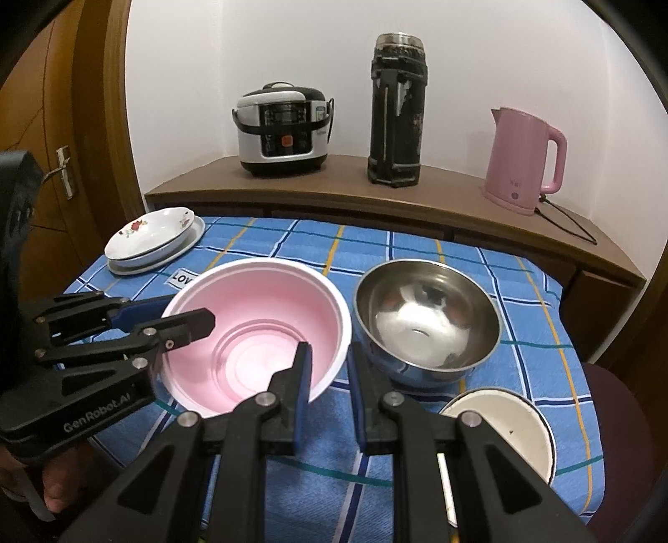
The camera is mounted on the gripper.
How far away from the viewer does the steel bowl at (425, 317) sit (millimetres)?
That's 235 millimetres.

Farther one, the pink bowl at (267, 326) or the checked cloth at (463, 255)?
The checked cloth is deeper.

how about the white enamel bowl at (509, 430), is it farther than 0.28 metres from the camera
No

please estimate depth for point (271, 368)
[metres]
About 0.168 metres.

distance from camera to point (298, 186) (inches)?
I'd say 18.1 inches.

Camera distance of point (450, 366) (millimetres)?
Depth: 184 millimetres.

